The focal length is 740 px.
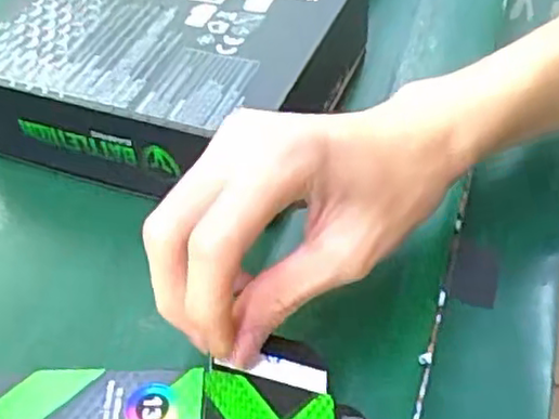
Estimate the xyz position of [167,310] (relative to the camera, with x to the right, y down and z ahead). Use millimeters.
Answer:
(-41, 37, 266)

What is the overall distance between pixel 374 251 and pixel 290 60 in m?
0.13

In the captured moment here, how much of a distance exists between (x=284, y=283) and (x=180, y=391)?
5.4cm

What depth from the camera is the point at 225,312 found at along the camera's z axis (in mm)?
248

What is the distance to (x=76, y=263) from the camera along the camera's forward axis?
1.203 ft

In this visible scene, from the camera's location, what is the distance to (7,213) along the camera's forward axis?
386mm

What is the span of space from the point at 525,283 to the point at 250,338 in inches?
5.74

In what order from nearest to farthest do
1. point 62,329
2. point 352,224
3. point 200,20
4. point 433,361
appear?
point 352,224 → point 433,361 → point 62,329 → point 200,20

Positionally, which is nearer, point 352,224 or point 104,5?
point 352,224

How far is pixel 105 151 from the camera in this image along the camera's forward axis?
366mm

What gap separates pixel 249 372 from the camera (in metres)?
0.27

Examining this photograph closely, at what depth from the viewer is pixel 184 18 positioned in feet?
1.29

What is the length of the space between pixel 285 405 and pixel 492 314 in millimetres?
112

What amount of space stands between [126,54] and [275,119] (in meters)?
0.13

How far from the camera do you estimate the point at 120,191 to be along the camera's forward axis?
1.260 ft

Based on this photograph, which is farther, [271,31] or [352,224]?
[271,31]

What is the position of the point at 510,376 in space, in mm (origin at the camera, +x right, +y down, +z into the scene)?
(97, 70, 305)

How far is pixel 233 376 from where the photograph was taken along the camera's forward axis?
0.27m

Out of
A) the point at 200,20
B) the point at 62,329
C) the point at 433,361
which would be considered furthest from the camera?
the point at 200,20

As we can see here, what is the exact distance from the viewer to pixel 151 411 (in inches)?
9.77

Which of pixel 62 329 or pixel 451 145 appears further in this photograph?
pixel 62 329

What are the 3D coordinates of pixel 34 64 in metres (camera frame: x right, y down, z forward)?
(-0.122, -0.072, 0.370)

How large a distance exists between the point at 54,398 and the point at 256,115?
123 millimetres
